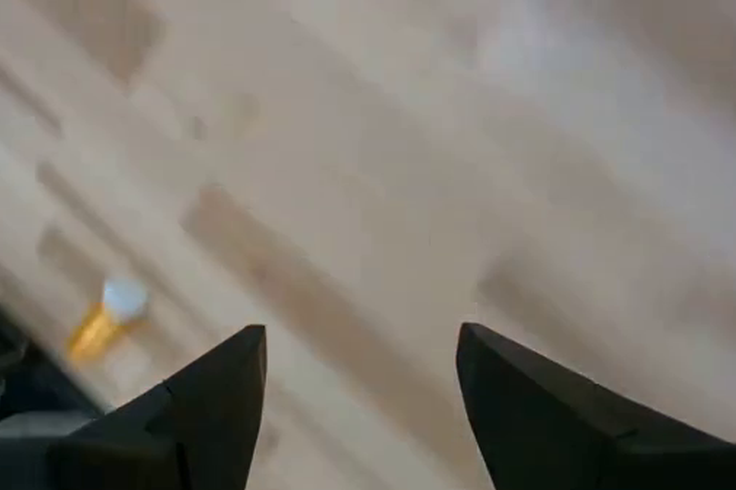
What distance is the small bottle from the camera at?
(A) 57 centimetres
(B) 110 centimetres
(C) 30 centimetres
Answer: (C) 30 centimetres
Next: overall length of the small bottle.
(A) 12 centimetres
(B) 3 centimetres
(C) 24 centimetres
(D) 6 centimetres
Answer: (D) 6 centimetres
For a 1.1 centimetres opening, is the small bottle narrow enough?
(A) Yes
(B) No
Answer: (B) No
